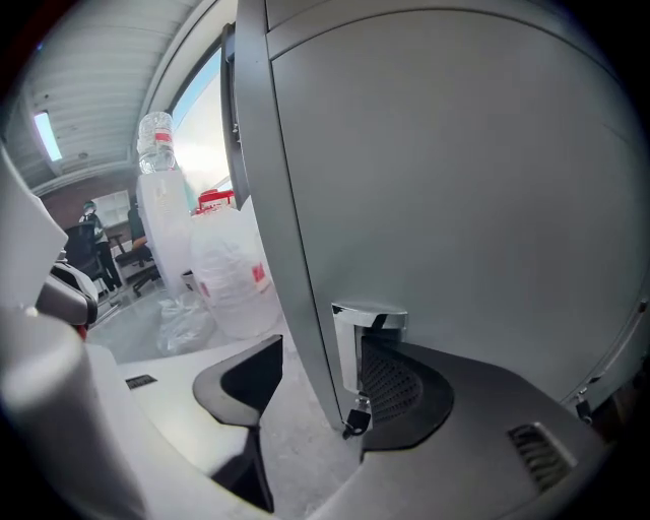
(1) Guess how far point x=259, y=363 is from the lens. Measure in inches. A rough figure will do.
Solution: Depth: 3 inches.
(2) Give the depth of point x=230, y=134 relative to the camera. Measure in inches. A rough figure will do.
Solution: That's 33 inches.
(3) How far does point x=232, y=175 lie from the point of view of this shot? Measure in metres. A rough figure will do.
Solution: The camera is 0.96 metres from point x=232, y=175.
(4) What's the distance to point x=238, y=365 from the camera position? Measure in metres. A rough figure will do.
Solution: Roughly 0.06 metres from the viewpoint.
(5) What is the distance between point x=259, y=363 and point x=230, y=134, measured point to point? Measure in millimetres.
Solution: Roughly 1405 millimetres.
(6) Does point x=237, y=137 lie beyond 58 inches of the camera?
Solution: No.
